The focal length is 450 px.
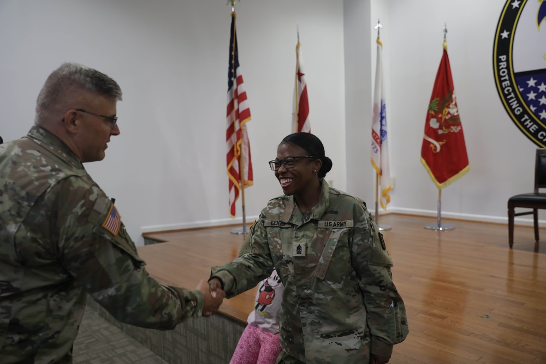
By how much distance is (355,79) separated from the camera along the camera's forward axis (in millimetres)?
6520

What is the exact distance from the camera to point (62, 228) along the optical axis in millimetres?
1044

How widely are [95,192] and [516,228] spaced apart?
16.7ft

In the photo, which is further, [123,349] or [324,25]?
[324,25]

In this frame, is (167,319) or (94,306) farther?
(94,306)

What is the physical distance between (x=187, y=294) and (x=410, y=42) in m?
5.71

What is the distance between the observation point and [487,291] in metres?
2.91

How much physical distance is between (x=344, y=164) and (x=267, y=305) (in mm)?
5122

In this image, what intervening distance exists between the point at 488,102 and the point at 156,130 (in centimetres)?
391

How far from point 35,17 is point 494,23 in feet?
16.4

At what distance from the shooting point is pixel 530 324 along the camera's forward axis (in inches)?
91.4

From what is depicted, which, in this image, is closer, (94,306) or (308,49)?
(94,306)

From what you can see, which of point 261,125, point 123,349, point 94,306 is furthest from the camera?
point 261,125

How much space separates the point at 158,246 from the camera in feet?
15.0

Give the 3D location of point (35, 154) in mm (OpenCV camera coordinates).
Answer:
(-579, -68, 1102)

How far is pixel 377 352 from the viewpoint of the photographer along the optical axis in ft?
4.85

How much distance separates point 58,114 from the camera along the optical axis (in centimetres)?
116

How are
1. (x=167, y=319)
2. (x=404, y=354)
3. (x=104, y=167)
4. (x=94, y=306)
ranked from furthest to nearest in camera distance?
(x=104, y=167) → (x=94, y=306) → (x=404, y=354) → (x=167, y=319)

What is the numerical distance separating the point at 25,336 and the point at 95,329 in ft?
8.13

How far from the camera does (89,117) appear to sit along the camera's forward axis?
1.19m

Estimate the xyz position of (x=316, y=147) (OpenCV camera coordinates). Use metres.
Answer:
(0.16, -0.13, 1.67)

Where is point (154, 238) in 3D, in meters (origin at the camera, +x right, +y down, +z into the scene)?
(-1.31, 0.62, 5.00)

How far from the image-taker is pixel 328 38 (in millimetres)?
6527
